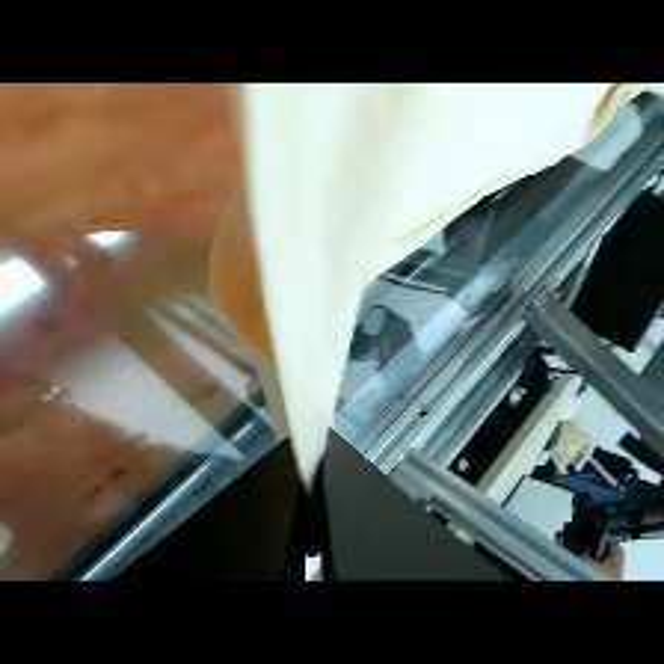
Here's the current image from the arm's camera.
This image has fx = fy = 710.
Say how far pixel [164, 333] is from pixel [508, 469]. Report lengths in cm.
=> Somewhere around 73.1cm.
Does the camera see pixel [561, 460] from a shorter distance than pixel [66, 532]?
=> No.
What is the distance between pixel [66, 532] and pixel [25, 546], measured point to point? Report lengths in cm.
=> My estimate is 1.7cm.
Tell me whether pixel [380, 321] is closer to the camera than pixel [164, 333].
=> No.
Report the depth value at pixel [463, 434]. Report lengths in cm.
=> That's 62.5cm.
